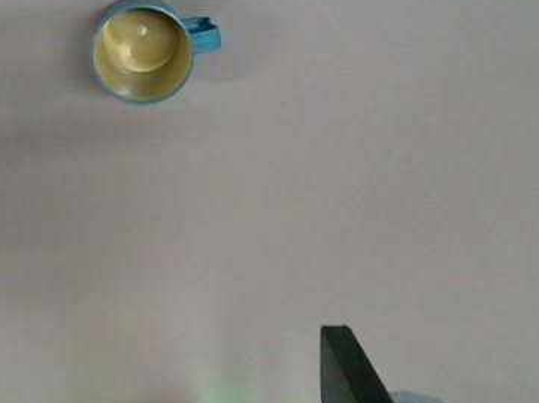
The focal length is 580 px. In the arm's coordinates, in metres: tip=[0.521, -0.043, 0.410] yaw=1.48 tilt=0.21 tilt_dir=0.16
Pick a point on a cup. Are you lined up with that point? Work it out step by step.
Cup: at (144, 51)
Going straight down, the gripper lands at: (150, 59)
Error right in the image ~ -0.006 m
Error up in the image ~ 0.007 m
Image right, in the arm's axes = (cos(yaw), sin(yaw)) = (cos(1.48), sin(1.48)) = (0.091, 0.996)
Image up, in the arm's axes = (-sin(yaw), cos(yaw)) = (-0.996, 0.091)
Move = error right * image right + error up * image up = -0.006 * (0.091, 0.996) + 0.007 * (-0.996, 0.091) = (-0.008, -0.005) m
Goal = tip + move = (0.521, -0.043) + (-0.008, -0.005) = (0.513, -0.048) m
Distance to move = sqrt((-0.008)**2 + (-0.005)**2) = 0.009 m
Lined up (within 0.02 m)? 0.009 < 0.02, so yes
